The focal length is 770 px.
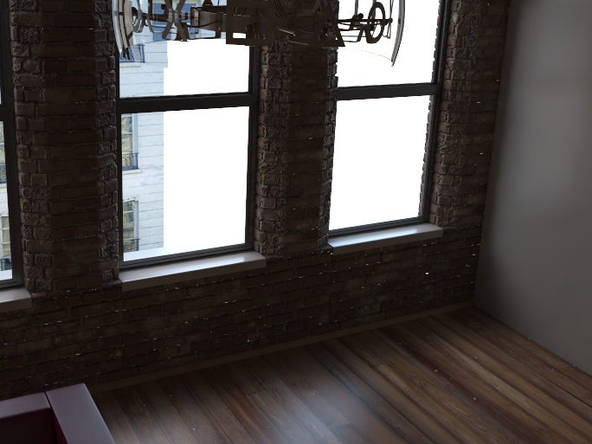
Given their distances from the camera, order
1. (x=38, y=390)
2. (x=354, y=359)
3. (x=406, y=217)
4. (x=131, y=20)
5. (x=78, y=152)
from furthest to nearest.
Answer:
(x=406, y=217)
(x=354, y=359)
(x=38, y=390)
(x=78, y=152)
(x=131, y=20)

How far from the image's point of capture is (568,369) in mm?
5223

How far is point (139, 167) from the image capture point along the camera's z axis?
4532 millimetres

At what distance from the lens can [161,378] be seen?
484cm

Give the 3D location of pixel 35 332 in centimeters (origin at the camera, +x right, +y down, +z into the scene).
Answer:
(-147, 62, 436)

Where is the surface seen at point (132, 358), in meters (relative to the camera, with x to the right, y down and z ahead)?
(-1.00, 0.83, 4.73)

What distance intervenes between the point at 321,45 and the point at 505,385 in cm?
374

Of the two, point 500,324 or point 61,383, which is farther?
point 500,324

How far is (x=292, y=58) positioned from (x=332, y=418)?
10.4ft

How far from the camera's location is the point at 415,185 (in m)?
5.64

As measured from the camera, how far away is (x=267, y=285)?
16.6 ft

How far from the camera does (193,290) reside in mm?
4783

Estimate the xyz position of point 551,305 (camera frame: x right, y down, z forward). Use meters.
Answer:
(1.77, 0.58, 5.38)

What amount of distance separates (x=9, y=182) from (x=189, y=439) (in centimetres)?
172

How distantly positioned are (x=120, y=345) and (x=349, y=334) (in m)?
1.66

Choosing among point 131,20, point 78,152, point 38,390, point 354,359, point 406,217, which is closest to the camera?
point 131,20

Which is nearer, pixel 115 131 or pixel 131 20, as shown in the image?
pixel 131 20

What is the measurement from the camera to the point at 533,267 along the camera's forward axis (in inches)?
215

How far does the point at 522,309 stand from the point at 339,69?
13.8ft

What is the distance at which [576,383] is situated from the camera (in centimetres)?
505

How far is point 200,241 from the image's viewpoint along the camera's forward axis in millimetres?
4895

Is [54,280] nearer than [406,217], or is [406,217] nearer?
[54,280]

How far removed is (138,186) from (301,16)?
2992mm
